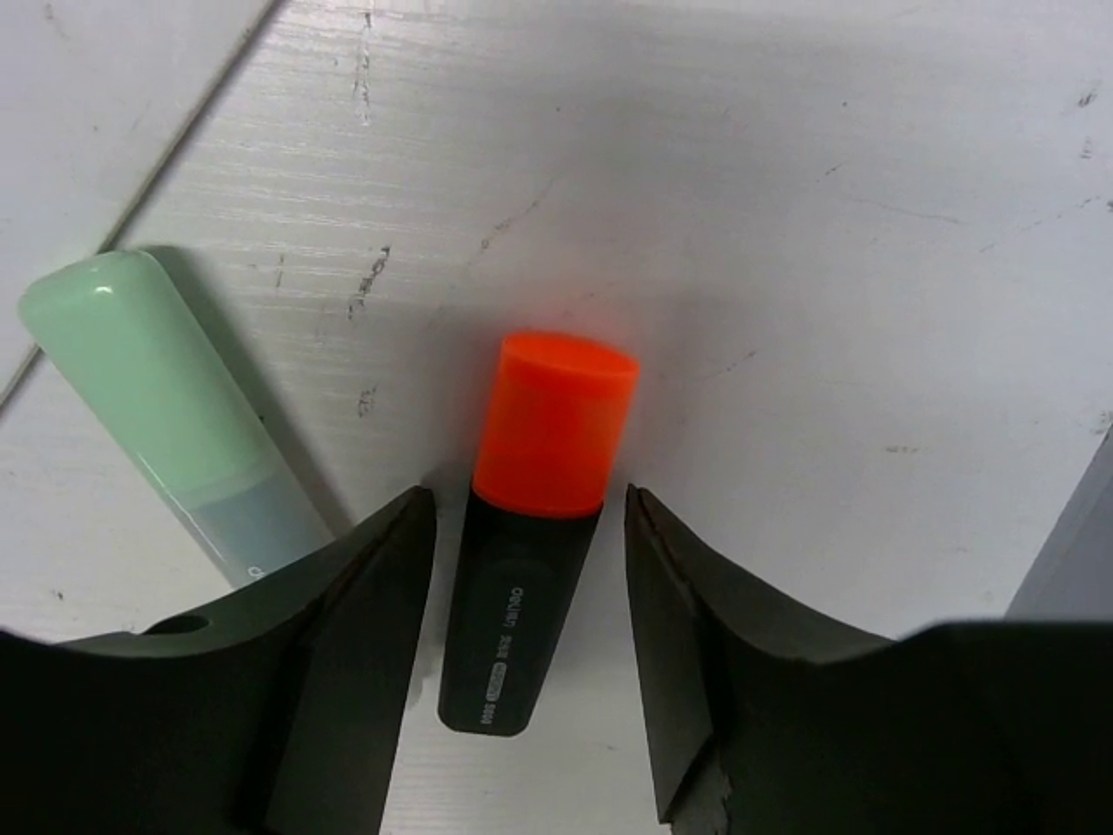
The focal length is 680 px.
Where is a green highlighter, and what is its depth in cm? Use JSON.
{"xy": [110, 320], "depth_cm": 10.9}
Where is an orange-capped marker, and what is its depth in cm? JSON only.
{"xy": [562, 395], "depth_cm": 12.1}
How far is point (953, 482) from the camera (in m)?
0.158
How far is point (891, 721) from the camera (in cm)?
3.9
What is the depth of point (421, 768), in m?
0.193
